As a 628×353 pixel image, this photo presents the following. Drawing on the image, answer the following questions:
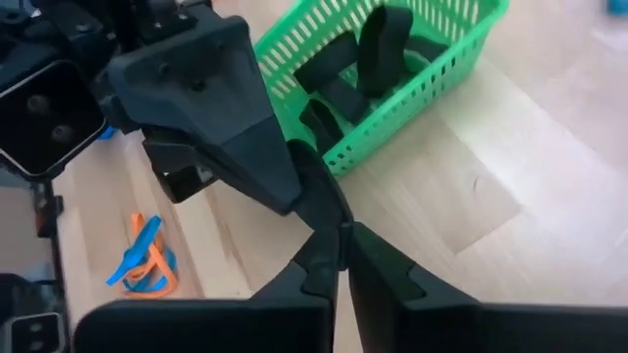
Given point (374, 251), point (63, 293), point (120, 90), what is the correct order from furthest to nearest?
1. point (63, 293)
2. point (120, 90)
3. point (374, 251)

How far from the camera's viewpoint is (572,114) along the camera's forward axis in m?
0.181

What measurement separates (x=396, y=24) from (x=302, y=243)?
166 millimetres

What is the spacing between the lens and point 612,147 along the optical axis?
0.169 meters

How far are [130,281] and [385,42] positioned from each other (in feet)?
0.989

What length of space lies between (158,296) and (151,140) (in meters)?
0.200

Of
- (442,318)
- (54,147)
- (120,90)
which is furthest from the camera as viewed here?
(54,147)

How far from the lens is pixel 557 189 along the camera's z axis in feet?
0.576

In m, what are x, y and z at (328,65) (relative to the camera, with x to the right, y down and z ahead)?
(0.008, -0.081, 0.228)

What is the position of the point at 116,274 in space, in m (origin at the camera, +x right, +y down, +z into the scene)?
(-0.187, 0.090, 0.293)

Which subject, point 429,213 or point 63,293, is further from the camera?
point 63,293

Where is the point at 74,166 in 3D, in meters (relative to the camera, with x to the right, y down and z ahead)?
(-0.315, -0.016, 0.408)

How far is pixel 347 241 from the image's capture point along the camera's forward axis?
9.7cm

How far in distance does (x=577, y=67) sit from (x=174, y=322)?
9.47 inches

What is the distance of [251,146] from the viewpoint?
0.416ft

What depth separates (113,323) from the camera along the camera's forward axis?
0.035m

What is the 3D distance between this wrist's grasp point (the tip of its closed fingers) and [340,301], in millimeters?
125

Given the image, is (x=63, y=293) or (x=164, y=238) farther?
(x=63, y=293)

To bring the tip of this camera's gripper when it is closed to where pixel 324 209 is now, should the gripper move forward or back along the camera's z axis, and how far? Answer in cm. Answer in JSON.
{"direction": "forward", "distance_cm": 2.1}

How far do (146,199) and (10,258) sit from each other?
21.6 centimetres

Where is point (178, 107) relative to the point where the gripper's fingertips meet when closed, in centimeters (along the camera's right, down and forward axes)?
(-6.3, -4.5, 1.0)

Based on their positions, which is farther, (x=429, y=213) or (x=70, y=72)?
(x=429, y=213)

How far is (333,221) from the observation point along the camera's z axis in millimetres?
129

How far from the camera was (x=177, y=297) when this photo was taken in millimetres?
281

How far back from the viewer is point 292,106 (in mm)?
267

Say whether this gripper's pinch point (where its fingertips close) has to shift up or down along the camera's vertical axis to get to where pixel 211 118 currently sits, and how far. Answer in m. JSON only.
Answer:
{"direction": "up", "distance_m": 0.042}

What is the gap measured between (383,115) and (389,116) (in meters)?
0.015
